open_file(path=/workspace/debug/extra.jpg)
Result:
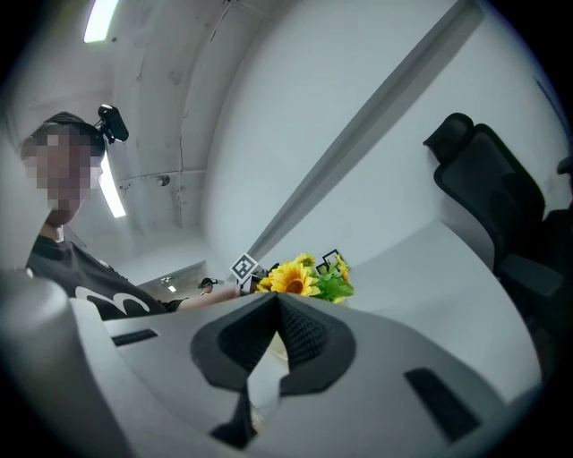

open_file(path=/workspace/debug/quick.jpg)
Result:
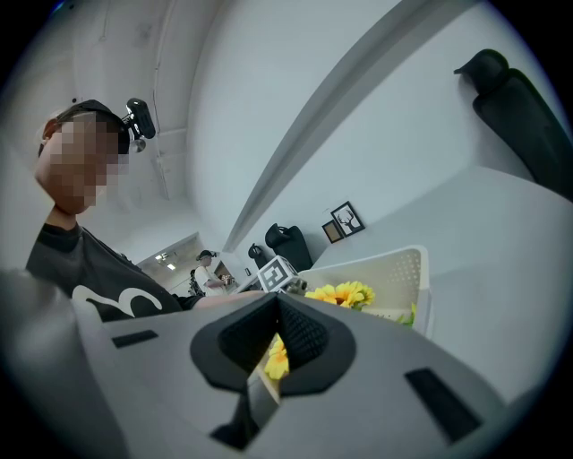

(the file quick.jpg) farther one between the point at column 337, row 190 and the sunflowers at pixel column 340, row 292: The point at column 337, row 190.
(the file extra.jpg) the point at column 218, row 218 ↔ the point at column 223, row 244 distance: 0.428 metres.
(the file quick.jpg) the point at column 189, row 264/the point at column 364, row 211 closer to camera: The point at column 364, row 211.
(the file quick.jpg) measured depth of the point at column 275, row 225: 1.011 metres.
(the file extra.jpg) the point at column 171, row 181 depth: 1.786 metres.
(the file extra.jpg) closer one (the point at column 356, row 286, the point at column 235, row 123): The point at column 356, row 286.
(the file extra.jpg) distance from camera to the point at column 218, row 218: 1.987 metres.
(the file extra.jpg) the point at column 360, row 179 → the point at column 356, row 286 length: 0.795 metres.
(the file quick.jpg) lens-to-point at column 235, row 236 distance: 1.954 metres.
